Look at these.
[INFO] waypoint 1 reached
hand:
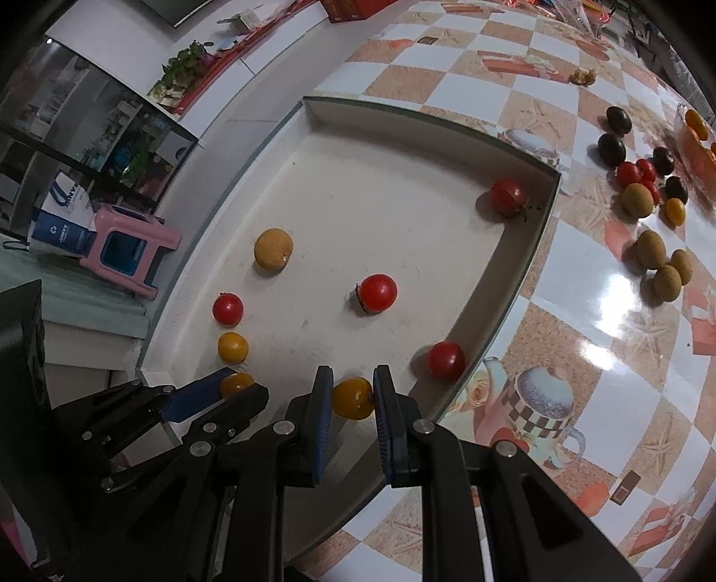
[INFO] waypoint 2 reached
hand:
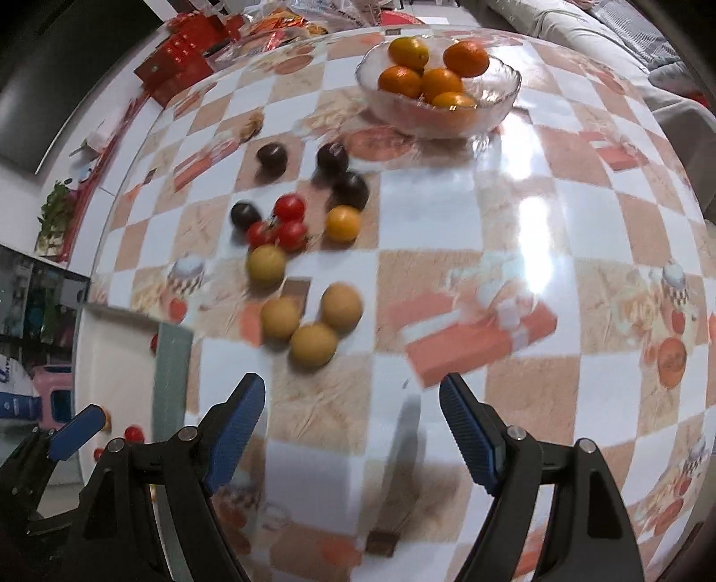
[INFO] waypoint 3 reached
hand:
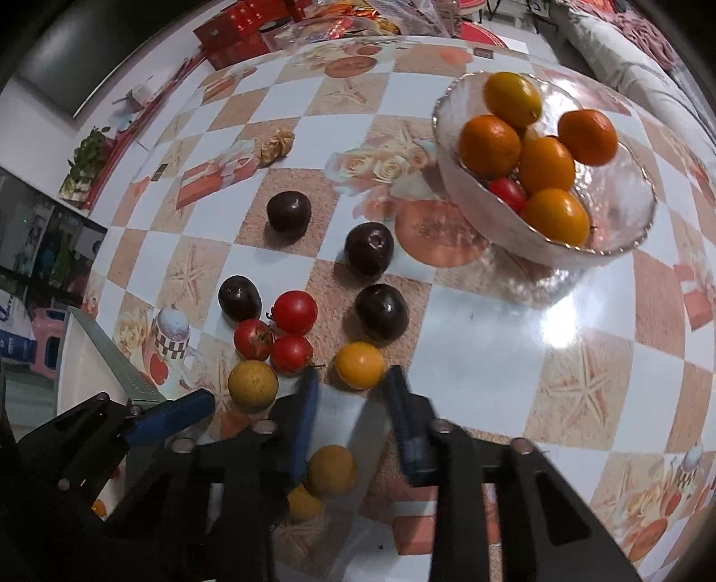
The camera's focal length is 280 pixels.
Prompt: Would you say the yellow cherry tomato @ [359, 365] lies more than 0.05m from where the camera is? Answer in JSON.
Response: {"answer": true}

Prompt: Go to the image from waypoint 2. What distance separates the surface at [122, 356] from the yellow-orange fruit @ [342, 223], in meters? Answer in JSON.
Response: {"answer_m": 0.264}

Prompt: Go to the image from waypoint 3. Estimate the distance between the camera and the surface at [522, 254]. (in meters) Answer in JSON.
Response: {"answer_m": 0.107}

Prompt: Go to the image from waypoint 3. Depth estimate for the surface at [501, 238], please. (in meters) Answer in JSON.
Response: {"answer_m": 0.107}

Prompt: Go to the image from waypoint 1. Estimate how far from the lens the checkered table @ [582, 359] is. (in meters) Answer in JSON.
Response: {"answer_m": 0.118}

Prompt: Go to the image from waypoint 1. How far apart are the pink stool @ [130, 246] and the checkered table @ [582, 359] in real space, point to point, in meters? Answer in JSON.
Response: {"answer_m": 1.613}

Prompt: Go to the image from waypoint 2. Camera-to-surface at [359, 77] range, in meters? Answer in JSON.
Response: {"answer_m": 0.156}

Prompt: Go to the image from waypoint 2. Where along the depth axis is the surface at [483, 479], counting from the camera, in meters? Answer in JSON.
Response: {"answer_m": 0.063}

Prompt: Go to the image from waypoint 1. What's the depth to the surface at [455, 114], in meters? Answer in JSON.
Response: {"answer_m": 0.176}

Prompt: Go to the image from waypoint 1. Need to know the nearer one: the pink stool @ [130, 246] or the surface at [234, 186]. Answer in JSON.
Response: {"answer": "surface at [234, 186]"}

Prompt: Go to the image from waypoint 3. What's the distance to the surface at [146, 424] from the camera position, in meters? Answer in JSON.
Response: {"answer_m": 0.100}

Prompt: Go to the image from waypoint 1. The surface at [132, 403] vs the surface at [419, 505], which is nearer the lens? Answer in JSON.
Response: {"answer": "surface at [132, 403]"}

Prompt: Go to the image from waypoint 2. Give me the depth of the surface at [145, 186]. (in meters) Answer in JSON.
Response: {"answer_m": 0.272}

